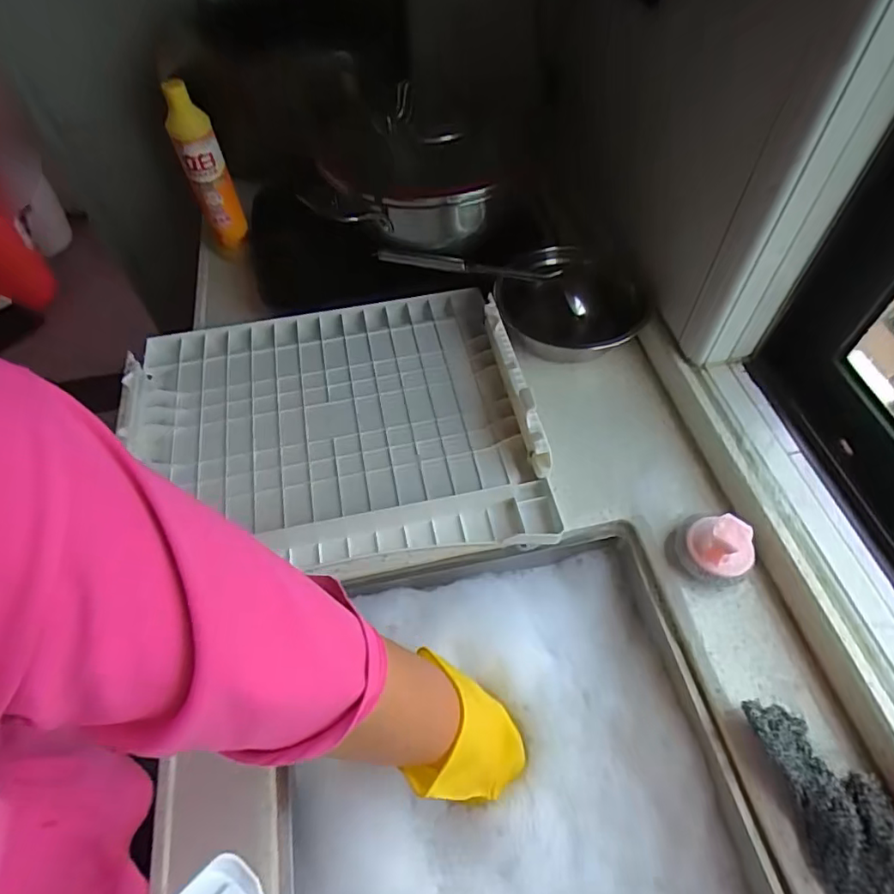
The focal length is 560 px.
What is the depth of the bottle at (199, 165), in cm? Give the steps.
Edge pixels: (169, 79), (239, 248)
Physical size ≈ 23.5 cm
Size in the image = √((239 − 169)² + (248 − 79)²) = 183 px
Distance = focal length × physical size / size in the image = 560 × 23.5 / 183 = 71.9 cm
